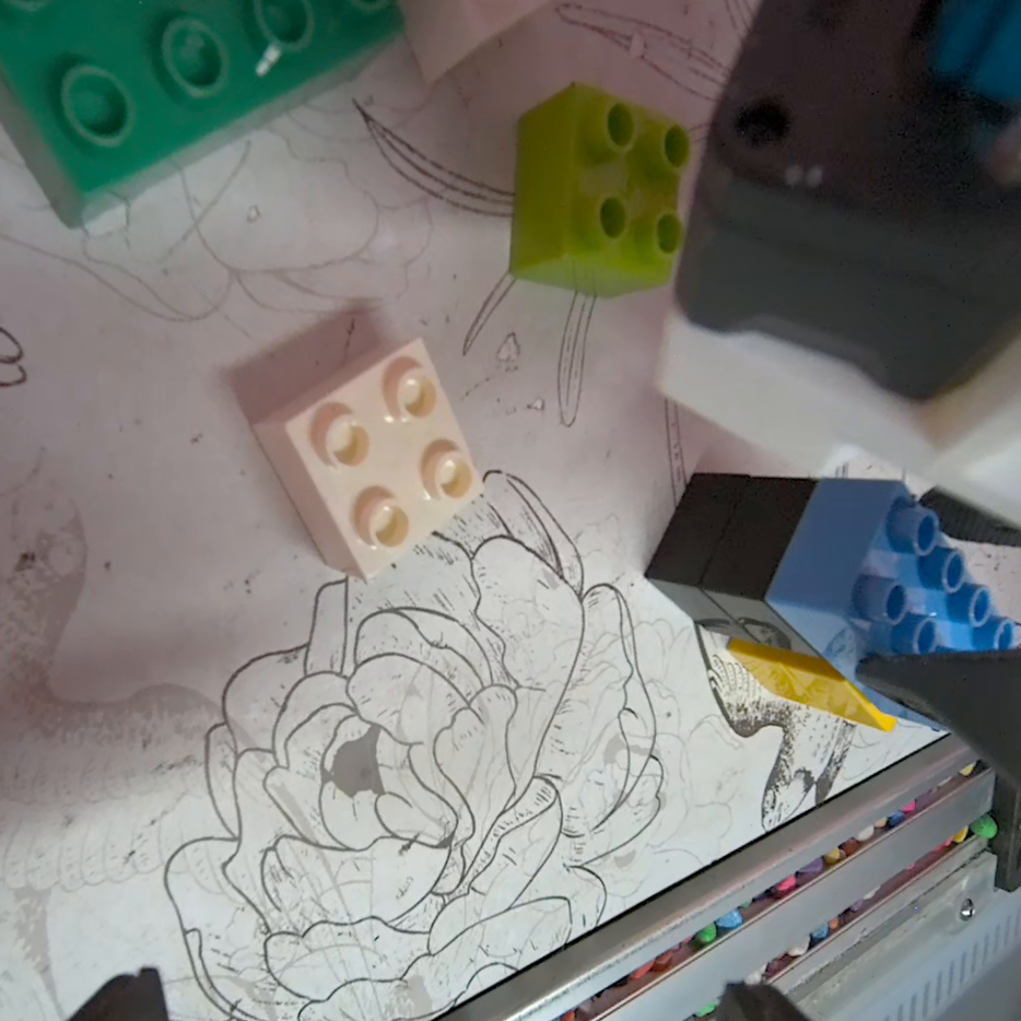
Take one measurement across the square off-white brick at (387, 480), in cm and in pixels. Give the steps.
True size ≈ 3.1 cm
Endpoints: (335, 383), (420, 539)
Size in the image = √((420 - 335)² + (539 - 383)²) = 178 px
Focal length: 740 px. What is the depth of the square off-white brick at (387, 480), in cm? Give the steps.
Depth = focal length · true size / size in the image = 740 · 3.1 / 178 = 12.9 cm
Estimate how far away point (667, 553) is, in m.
0.20
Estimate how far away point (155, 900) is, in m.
0.15
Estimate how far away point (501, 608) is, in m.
0.18
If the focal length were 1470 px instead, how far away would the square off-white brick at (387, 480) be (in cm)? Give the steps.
Depth = focal length · true size / size in the image = 1470 · 3.1 / 178 = 25.6 cm
